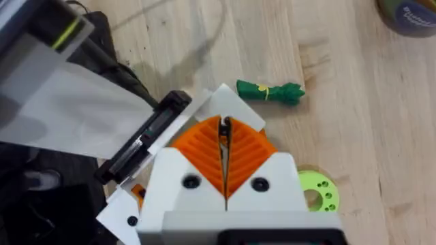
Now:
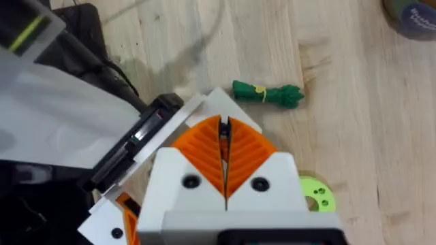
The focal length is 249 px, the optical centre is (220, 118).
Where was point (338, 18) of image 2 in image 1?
[335, 18]
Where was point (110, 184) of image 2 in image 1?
[125, 176]
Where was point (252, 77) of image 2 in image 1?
[255, 77]
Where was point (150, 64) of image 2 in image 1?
[157, 67]
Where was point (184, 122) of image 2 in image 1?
[194, 117]
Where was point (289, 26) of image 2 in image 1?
[289, 27]
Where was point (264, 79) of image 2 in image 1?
[266, 78]
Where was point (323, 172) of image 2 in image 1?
[326, 166]
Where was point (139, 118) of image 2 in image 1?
[152, 113]
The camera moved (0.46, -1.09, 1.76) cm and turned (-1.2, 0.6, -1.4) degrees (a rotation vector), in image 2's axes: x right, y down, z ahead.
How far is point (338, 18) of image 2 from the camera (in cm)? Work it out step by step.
Match in image 1: (335, 18)
Lens distortion: small
Corrected for the turn = (335, 18) rotated by (1.2, -0.6, 1.4) degrees = (335, 15)
Disparity in x = 335 − 338 = -3 px, too small to triangulate
Depth ≈ 36.7 cm
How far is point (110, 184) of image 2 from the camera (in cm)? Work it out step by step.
Match in image 1: (125, 176)
Lens distortion: small
Corrected for the turn = (125, 176) rotated by (1.2, -0.6, 1.4) degrees = (121, 168)
Disparity in y = 168 − 184 = -16 px
Pixels from centre = 168 − 118 = 50 px
Depth = (focal length × move down − pixels from centre × move ahead) ÷ disparity = (249 × (-1.09) − 50 × 1.76) ÷ (-16) = (-271.41 − 88) ÷ (-16) = -359.41 ÷ (-16) = 22.5 cm
